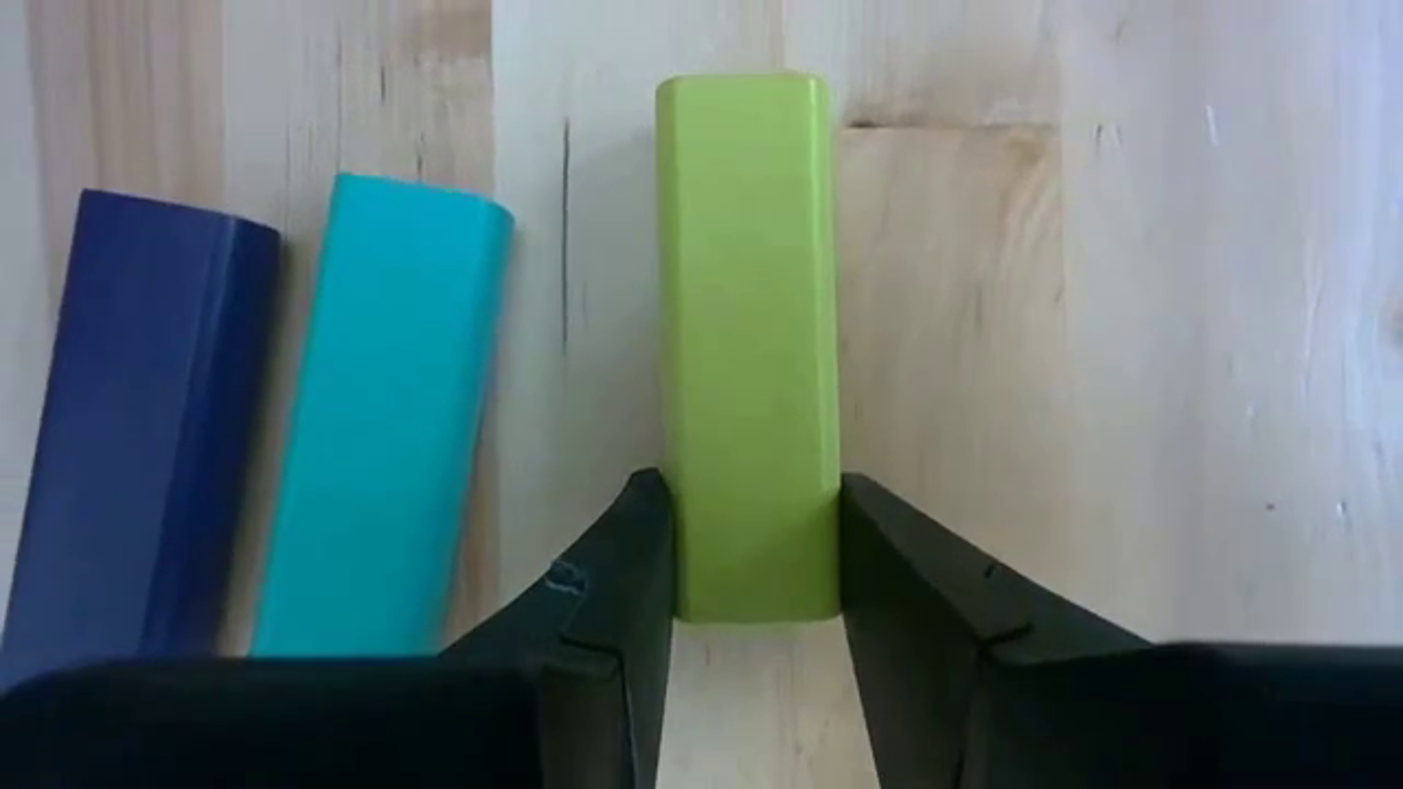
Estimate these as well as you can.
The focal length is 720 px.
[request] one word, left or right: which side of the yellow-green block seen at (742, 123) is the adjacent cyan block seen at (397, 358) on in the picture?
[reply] left
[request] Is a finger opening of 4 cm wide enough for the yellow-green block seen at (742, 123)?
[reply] yep
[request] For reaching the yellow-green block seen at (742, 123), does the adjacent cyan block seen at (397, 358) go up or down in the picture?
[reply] up
